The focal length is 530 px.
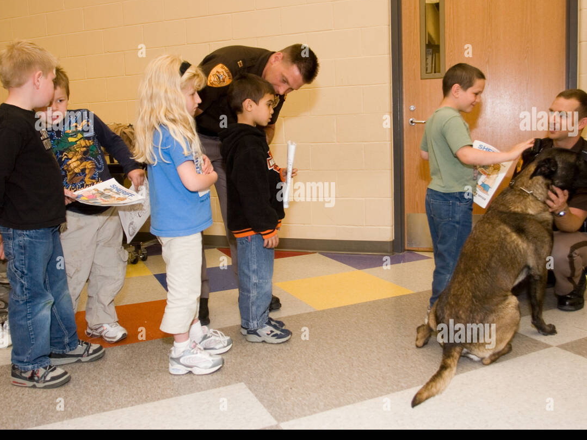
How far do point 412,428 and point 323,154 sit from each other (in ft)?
9.86

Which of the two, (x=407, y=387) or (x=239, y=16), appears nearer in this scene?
(x=407, y=387)

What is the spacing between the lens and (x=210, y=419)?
6.33ft

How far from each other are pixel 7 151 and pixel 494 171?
2243mm

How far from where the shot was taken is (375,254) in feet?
14.5

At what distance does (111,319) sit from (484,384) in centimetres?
183

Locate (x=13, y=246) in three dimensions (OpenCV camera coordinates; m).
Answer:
(-1.11, 0.10, 2.14)

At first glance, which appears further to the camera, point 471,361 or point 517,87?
point 517,87

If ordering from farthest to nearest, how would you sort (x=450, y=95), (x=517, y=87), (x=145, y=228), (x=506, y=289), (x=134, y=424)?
(x=145, y=228), (x=517, y=87), (x=450, y=95), (x=506, y=289), (x=134, y=424)

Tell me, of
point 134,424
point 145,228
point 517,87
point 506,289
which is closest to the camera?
point 134,424

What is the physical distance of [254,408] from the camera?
1.99 meters

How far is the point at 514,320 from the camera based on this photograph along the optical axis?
7.21 ft

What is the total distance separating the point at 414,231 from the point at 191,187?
2737 mm

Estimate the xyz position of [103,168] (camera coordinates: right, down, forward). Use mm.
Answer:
(-937, -255, 2656)

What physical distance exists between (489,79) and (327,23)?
1.37 metres

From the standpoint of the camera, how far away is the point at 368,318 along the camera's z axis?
292 centimetres

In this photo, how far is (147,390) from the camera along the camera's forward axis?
2177 mm

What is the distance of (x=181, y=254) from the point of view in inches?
90.5

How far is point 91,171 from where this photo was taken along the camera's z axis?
258 centimetres

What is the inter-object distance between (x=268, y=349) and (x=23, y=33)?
4553mm

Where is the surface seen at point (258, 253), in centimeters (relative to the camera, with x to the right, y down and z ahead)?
(-17, 16, 255)

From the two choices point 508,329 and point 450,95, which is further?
point 450,95

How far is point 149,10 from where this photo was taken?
4.87 metres
